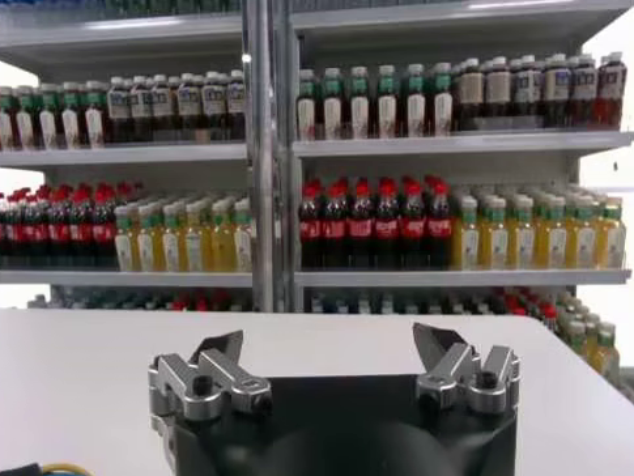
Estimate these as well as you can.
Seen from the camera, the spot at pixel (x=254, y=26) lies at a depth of 1.020 meters.
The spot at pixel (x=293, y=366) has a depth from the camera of 0.503 meters.
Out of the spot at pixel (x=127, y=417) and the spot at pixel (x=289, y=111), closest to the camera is the spot at pixel (x=127, y=417).
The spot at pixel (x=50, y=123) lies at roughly 1.253 meters from the camera.
